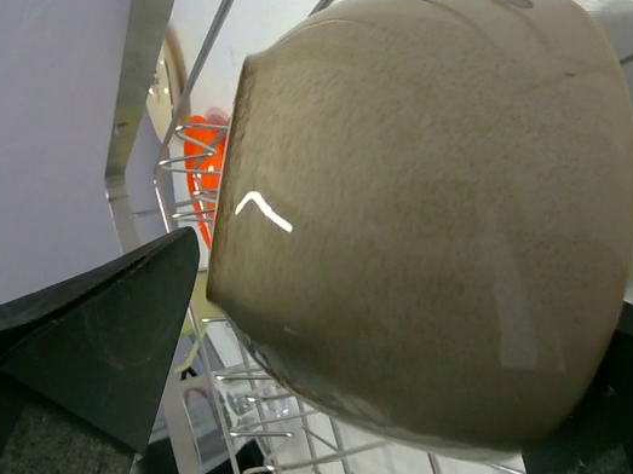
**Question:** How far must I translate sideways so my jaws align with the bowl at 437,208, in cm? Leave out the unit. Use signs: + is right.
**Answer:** +2.0

